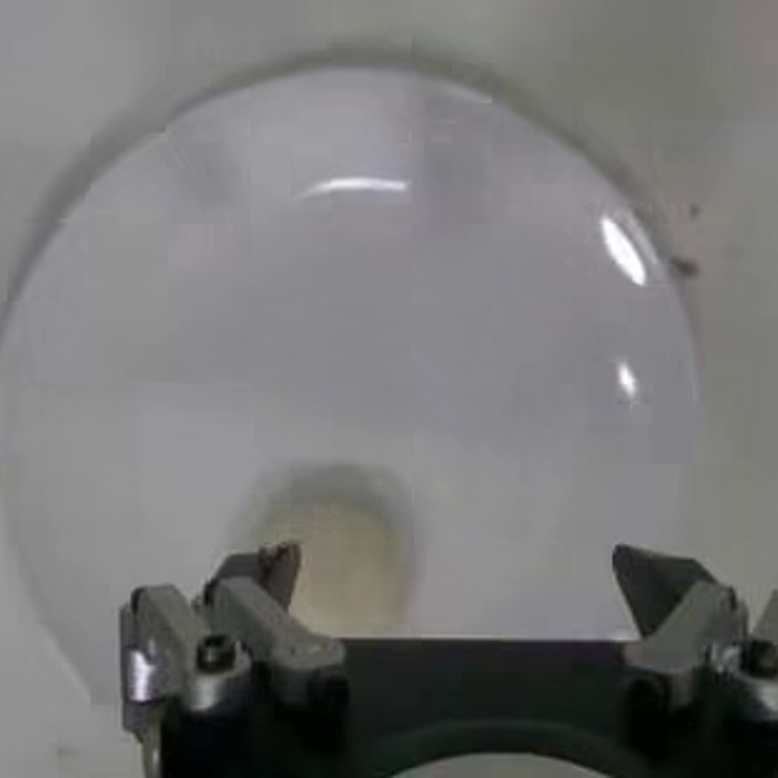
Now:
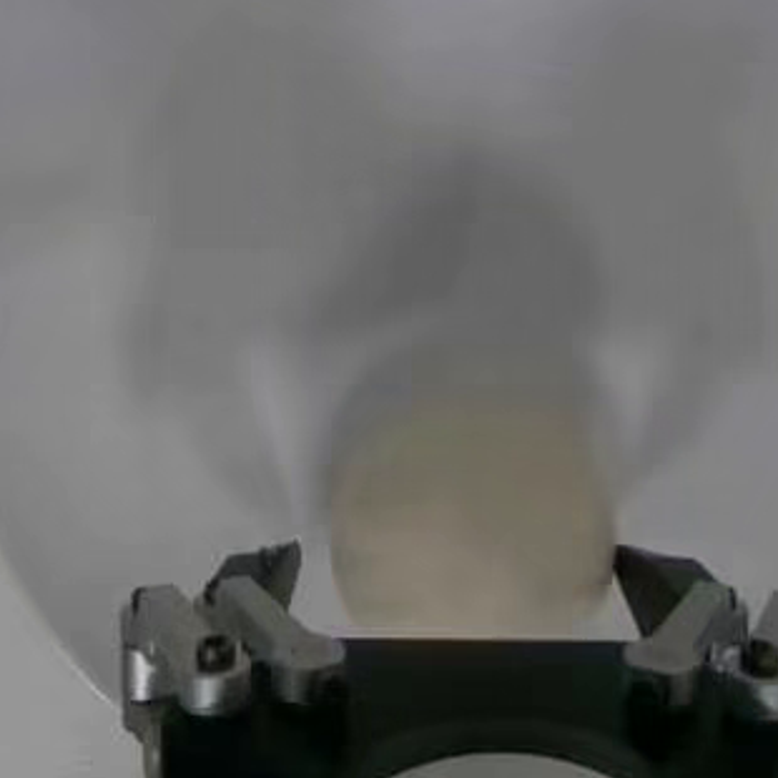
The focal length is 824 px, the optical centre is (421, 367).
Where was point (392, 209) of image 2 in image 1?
[272, 401]
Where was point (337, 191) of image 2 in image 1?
[239, 389]
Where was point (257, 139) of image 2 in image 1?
[193, 354]
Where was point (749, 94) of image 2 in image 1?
[500, 347]
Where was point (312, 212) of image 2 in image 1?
[222, 400]
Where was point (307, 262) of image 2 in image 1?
[216, 430]
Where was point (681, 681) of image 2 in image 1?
on the gripper
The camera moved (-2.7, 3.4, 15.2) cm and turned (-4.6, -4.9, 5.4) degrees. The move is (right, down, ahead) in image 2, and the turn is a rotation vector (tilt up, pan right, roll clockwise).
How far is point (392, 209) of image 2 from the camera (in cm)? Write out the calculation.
Match in image 1: (272, 401)
Lens distortion: small
With the camera's turn undone = (272, 401) rotated by (4.6, 4.9, -5.4) degrees = (345, 345)
Disparity in y = 345 − 209 = 136 px
Pixels from centre = 345 − 367 = -22 px
Depth = (focal length × move down − pixels from centre × move ahead) ÷ disparity = (824 × 3.4 − (-22) × 15.2) ÷ 136 = (2801.6 − (-334.4)) ÷ 136 = 3136 ÷ 136 = 23.1 cm
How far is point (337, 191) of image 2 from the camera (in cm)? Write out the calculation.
Match in image 1: (239, 389)
Lens distortion: small
With the camera's turn undone = (239, 389) rotated by (4.6, 4.9, -5.4) degrees = (311, 337)
Disparity in y = 337 − 191 = 146 px
Pixels from centre = 337 − 367 = -30 px
Depth = (focal length × move down − pixels from centre × move ahead) ÷ disparity = (824 × 3.4 − (-30) × 15.2) ÷ 146 = (2801.6 − (-456)) ÷ 146 = 3257.6 ÷ 146 = 22.3 cm
